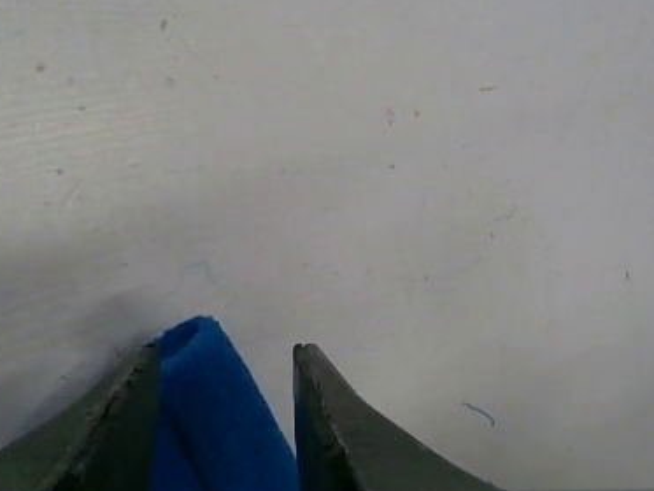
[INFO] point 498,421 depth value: 31 centimetres
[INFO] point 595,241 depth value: 37 centimetres
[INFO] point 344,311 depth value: 26 centimetres
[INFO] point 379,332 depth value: 27 centimetres
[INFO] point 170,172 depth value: 22 centimetres
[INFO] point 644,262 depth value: 40 centimetres
